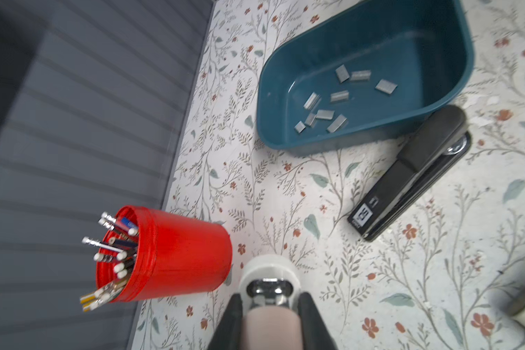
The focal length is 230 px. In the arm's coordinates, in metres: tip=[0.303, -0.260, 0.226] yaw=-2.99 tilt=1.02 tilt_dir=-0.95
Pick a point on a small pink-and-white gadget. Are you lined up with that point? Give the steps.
Small pink-and-white gadget: at (269, 275)
Where the gripper would land if lowered straight down: (267, 308)
Error right in the picture ≈ 0.003 m
Error up in the picture ≈ 0.012 m
Picture right, in the arm's axes = (cos(yaw), sin(yaw)) = (cos(-2.99), sin(-2.99)) = (-0.989, -0.151)
Picture up, in the arm's axes = (-sin(yaw), cos(yaw)) = (0.151, -0.989)
Move = error right · picture right + error up · picture up = 0.003 · (-0.989, -0.151) + 0.012 · (0.151, -0.989) = (-0.001, -0.012) m
Target = tip + move = (0.303, -0.260) + (-0.001, -0.012) = (0.302, -0.272) m
Distance to move = √((-0.001)² + (-0.012)²) = 0.012 m
Lined up (within 0.02 m)? 0.012 < 0.02, so yes
